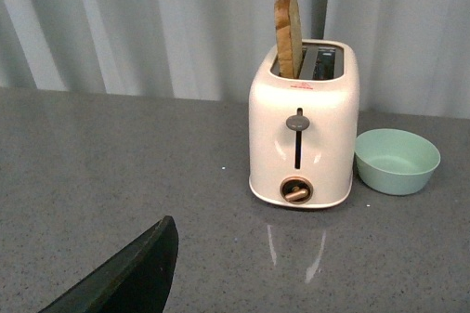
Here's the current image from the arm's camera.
Do you know how far the fingertips are from the bread slice at <287, 23>?
Options: 1.228 m | 0.350 m | 0.655 m | 0.187 m
0.350 m
Along the approach axis, how far is the cream toaster at <304, 116> ahead of the jaws?
Options: 0.467 m | 0.267 m
0.267 m
